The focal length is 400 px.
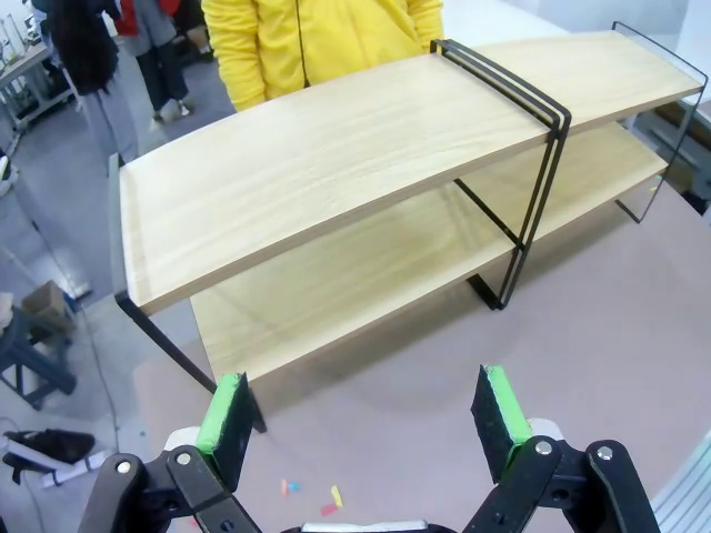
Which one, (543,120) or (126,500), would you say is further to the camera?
(543,120)

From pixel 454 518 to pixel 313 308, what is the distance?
0.330 meters

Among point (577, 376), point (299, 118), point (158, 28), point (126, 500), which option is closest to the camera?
point (126, 500)

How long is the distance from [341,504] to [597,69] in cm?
67.1

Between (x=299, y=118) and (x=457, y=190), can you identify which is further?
(x=457, y=190)

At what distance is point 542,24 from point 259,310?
1.585 meters

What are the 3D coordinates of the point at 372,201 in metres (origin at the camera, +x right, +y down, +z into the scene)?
(0.013, -0.054, 0.302)

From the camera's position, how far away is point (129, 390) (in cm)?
150.2

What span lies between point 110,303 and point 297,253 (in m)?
1.741

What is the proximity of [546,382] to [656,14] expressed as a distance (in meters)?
2.144

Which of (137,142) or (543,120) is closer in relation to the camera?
(543,120)

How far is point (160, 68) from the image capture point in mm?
2473

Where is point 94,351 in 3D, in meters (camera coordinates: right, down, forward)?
(-1.242, 0.377, 1.621)

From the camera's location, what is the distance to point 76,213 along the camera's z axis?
2.309m

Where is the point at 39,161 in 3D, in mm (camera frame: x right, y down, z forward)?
(-2980, -1046, 2864)

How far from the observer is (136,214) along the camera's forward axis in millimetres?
318

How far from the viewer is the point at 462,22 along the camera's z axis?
1284mm

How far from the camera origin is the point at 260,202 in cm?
30.8

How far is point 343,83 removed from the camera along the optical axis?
1.346ft

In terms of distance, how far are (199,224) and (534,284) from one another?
21.48 inches

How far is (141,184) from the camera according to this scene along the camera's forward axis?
34.3 centimetres

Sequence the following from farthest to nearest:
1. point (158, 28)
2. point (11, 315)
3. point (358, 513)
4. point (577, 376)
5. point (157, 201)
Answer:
point (158, 28)
point (11, 315)
point (577, 376)
point (358, 513)
point (157, 201)

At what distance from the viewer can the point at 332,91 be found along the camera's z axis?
40.2 cm
